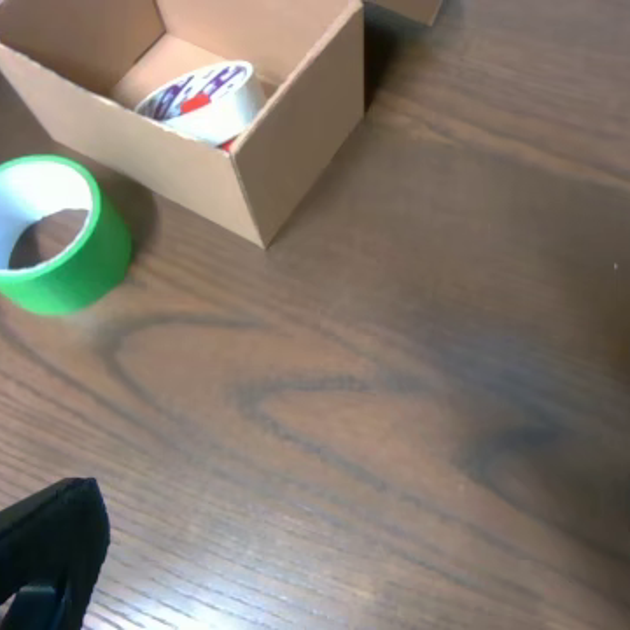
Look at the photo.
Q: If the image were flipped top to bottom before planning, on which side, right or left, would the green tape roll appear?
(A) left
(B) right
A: A
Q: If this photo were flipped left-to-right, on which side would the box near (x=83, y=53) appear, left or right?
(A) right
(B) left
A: A
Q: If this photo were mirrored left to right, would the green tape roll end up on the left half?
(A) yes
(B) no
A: B
